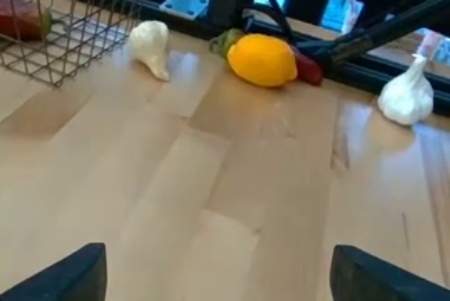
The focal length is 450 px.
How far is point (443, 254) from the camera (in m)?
0.365
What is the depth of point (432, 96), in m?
0.512
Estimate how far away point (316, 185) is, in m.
0.404
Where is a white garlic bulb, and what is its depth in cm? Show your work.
Pixel: (147, 40)
Edge pixels: (148, 21), (149, 69)
Span in the image = sqrt((149 - 148)^2 + (69 - 21)^2) = 48 px
True span ≈ 5.3 cm
Depth = focal length * true span / span in the image = 450 * 5.3 / 48 = 49.7 cm
